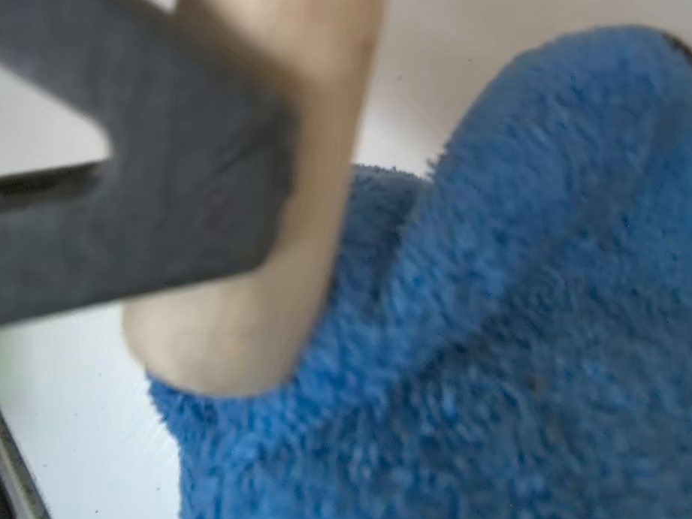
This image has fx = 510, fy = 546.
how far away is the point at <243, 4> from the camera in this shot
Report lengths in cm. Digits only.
4.7

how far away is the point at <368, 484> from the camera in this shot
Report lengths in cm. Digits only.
7.5

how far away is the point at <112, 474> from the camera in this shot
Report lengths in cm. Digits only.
28.2

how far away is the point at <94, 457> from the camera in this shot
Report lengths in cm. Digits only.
28.8

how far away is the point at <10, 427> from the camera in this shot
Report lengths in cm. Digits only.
31.5

